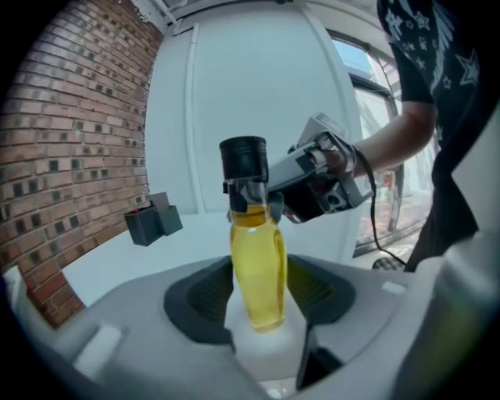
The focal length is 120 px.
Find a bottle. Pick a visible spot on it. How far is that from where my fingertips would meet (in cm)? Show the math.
Where the fingertips would meet: at (262, 251), depth ≈ 11.0 cm
Bottle: at (258, 244), depth ≈ 7.4 cm
Forward = object depth − fingertip depth = 7.4 − 11.0 = -3.6 cm
Right of the fingertips ≈ -0.5 cm
Down from the fingertips ≈ -2.2 cm
Total distance = √(forward² + right² + down²) = √((-3.6)² + (-0.5)² + (-2.2)²) = 4.2 cm
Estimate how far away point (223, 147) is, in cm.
7.1
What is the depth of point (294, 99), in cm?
49.7
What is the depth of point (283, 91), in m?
0.495
